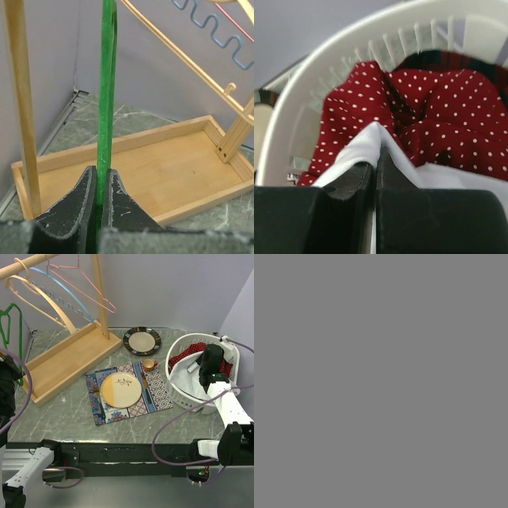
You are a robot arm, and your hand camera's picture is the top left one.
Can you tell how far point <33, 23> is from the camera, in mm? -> 517 millimetres
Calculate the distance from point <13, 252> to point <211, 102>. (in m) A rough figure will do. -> 0.83 metres
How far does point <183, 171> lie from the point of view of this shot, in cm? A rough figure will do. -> 74 centimetres
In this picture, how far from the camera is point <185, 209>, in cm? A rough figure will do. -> 61 centimetres
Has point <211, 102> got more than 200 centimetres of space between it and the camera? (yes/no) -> no
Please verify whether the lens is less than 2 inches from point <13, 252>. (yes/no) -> yes
